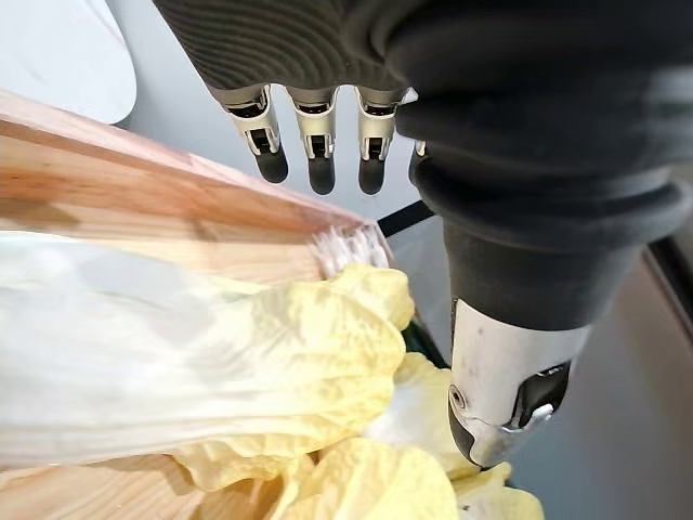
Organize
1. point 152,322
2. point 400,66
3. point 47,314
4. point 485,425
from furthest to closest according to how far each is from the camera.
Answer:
point 152,322 → point 47,314 → point 485,425 → point 400,66

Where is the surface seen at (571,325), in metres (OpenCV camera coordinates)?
(0.049, 0.012, 0.075)

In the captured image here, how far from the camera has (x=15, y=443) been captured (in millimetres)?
113

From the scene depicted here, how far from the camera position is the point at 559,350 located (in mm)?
80

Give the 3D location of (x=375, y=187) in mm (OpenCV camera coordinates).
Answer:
(11, -51, 200)

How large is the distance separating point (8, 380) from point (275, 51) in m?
0.142

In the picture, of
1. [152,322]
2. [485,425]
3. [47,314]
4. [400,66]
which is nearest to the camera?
[400,66]

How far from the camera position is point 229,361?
0.177m

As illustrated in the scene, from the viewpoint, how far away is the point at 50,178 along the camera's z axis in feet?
0.536

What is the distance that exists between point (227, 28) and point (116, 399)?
0.141 m

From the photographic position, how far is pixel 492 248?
0.069 metres

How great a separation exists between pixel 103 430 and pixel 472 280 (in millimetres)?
152

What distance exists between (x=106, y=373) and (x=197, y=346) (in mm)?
40

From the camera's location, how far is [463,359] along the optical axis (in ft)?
0.317

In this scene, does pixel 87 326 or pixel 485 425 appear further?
pixel 87 326

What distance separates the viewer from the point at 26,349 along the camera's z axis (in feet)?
0.390

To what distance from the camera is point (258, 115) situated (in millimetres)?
137

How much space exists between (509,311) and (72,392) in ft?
0.515

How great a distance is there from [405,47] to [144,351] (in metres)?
0.159

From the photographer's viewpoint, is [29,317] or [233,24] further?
[29,317]

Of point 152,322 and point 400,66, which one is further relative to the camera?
point 152,322

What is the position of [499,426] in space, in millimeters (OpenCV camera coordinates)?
(44, 48, 101)

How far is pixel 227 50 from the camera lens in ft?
0.258
